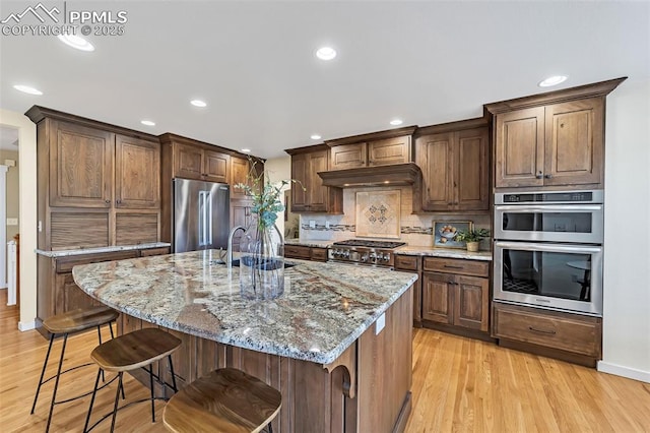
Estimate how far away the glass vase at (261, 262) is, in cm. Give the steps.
Endpoints: (258, 226), (258, 299)
Real size ≈ 38.4 cm
Size in pixels = 299 − 226 = 73 px
Focal length ≈ 280 px
Distance = focal length × real size / size in pixels = 280 × 38.4 / 73 = 147.3 cm
